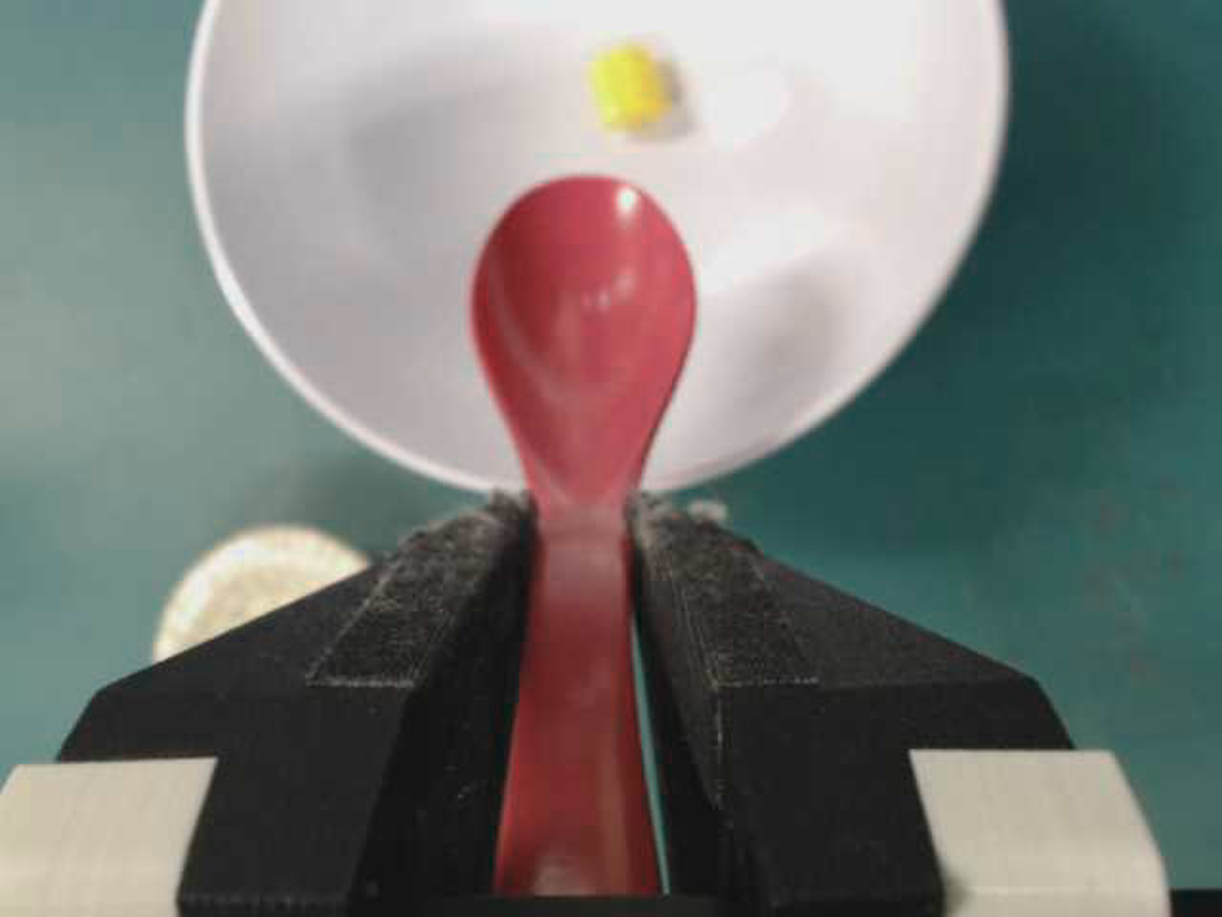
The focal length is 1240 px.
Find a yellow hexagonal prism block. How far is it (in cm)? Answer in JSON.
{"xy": [627, 86], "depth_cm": 27.0}
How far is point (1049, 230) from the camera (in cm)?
27.4
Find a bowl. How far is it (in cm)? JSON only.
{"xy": [344, 115], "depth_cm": 26.5}
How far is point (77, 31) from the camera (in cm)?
32.3
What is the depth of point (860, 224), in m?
0.25
